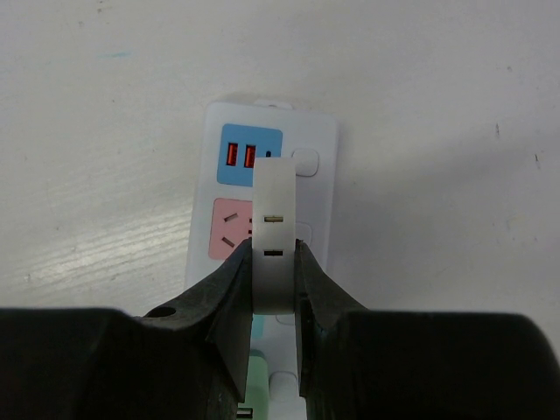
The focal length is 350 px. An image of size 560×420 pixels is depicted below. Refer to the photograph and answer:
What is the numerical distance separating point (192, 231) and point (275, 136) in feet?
0.24

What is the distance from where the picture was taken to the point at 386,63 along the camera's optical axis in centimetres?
23.2

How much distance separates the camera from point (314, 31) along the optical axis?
0.749ft

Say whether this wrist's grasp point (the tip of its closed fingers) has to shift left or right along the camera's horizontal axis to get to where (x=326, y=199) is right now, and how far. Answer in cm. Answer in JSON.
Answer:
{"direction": "right", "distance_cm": 3.0}

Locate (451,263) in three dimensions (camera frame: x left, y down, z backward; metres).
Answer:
(-0.111, 0.038, -0.231)

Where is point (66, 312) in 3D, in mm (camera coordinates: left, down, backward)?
(23, 11, -35)

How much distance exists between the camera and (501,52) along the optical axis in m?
0.24

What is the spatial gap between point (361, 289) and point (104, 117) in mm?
196

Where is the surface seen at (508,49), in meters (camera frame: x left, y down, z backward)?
(-0.158, -0.113, -0.242)

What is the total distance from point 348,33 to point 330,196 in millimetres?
113

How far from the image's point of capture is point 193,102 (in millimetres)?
219

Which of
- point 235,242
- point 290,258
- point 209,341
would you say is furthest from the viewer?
point 235,242

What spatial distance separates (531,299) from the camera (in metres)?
0.24

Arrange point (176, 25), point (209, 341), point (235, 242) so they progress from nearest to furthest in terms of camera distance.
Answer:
point (209, 341), point (235, 242), point (176, 25)

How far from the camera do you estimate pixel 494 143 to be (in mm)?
238

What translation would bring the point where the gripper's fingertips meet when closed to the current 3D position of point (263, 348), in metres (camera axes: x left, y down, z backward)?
(0.007, 0.056, -0.034)

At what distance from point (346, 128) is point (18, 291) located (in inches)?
8.92

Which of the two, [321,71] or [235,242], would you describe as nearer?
[235,242]

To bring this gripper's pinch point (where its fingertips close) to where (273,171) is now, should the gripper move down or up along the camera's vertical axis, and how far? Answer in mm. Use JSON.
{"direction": "up", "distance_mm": 33}

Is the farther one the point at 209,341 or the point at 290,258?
the point at 290,258

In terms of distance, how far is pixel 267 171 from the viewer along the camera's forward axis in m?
0.13

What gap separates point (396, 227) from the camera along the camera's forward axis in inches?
8.99

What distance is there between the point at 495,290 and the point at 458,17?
191 millimetres

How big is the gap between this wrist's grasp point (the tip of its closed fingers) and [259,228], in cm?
2.3

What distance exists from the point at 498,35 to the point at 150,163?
255 mm

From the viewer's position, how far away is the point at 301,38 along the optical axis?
0.746 feet
